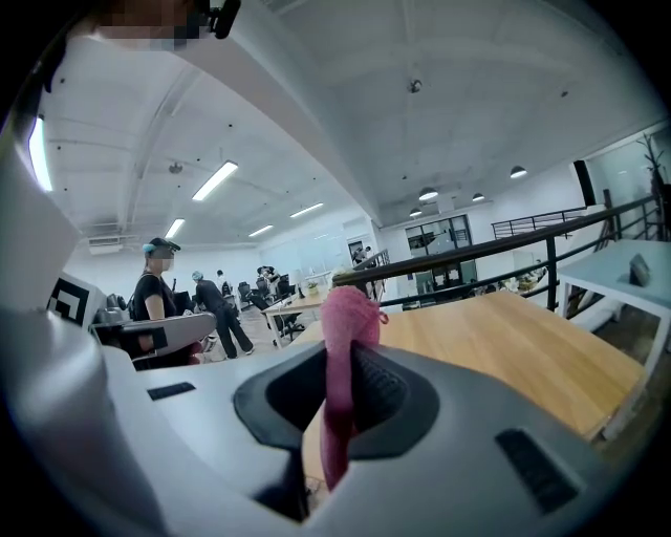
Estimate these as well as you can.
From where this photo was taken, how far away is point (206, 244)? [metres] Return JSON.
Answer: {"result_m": 4.24}
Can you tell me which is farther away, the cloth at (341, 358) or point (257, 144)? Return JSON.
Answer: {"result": "point (257, 144)"}
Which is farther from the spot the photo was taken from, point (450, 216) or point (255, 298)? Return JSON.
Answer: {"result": "point (450, 216)"}
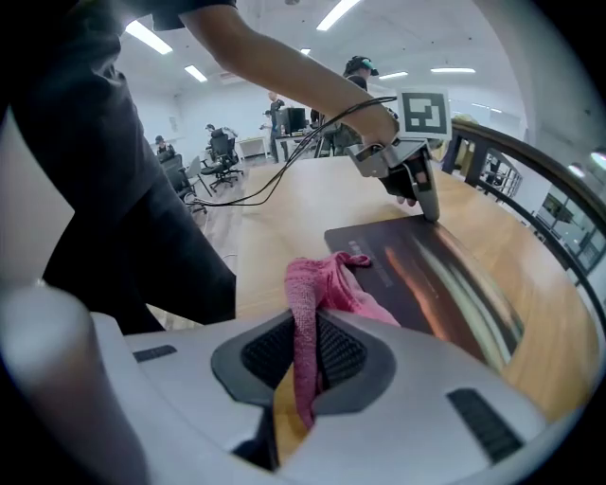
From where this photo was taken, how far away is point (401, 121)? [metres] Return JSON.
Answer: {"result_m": 0.13}
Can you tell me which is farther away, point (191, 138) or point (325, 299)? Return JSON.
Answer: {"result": "point (191, 138)"}
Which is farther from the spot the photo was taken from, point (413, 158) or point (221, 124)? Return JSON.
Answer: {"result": "point (221, 124)"}
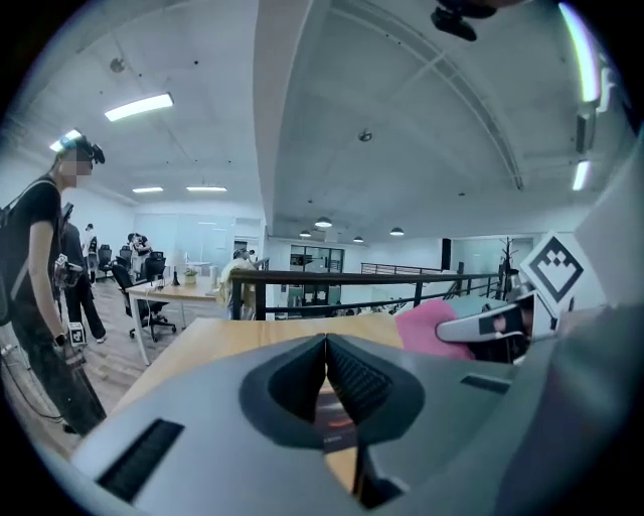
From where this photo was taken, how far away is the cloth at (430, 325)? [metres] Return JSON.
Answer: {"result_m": 0.17}
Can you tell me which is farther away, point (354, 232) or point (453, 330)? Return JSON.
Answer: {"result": "point (354, 232)"}
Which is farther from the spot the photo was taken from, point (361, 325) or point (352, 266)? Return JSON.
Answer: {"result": "point (352, 266)"}
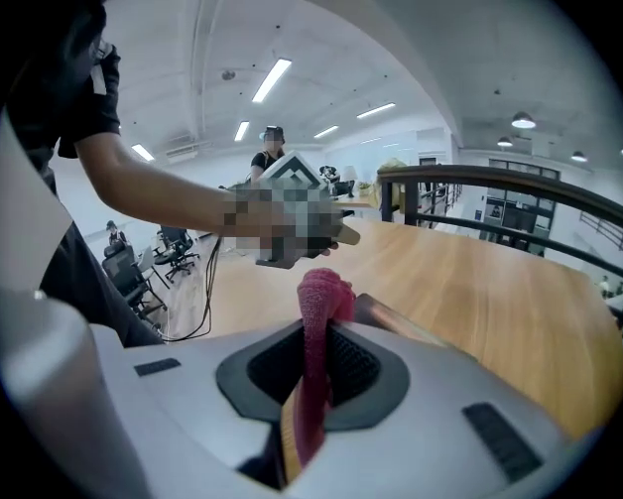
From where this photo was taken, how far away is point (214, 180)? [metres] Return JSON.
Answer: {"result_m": 4.11}
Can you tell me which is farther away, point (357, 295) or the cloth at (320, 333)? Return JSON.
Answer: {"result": "point (357, 295)"}
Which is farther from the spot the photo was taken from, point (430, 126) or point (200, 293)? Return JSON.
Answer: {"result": "point (430, 126)"}
